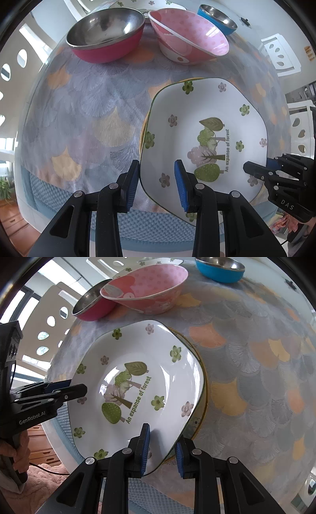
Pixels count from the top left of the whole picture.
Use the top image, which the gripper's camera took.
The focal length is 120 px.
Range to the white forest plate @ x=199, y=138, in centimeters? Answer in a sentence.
In camera coordinates, the white forest plate @ x=199, y=138 has a depth of 15.5 centimeters.
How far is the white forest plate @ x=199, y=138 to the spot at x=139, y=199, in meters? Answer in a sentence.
Taking depth into account, the white forest plate @ x=199, y=138 and the spot at x=139, y=199 are 0.109 meters apart.
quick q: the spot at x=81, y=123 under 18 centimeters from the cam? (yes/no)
Yes
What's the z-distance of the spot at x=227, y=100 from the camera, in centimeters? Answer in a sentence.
The distance from the camera to the spot at x=227, y=100 is 15.0 centimeters.
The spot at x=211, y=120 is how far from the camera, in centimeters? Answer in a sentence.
From where the picture was taken, the spot at x=211, y=120 is about 15.9 centimeters away.
